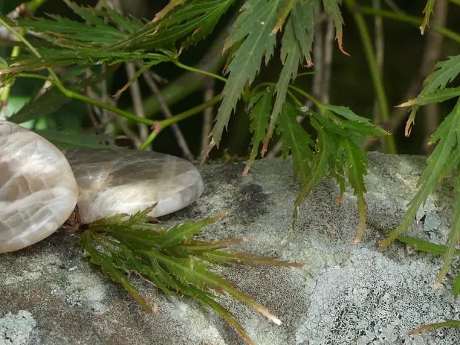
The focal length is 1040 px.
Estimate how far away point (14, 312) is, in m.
0.38
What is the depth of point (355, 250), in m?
0.42
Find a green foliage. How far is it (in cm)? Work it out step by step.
Position in the image: (172, 263)
Edge pixels: (85, 230), (281, 322)
Size in pixels = √((281 − 85)² + (322 − 230)²) = 217 px
Real size ≈ 8.0 cm
Distance = focal length × real size ÷ size in pixels = 1040 × 8.0 ÷ 217 = 38.3 cm
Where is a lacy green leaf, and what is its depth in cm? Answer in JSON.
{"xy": [250, 45], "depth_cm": 38.7}
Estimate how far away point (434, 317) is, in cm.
40.2
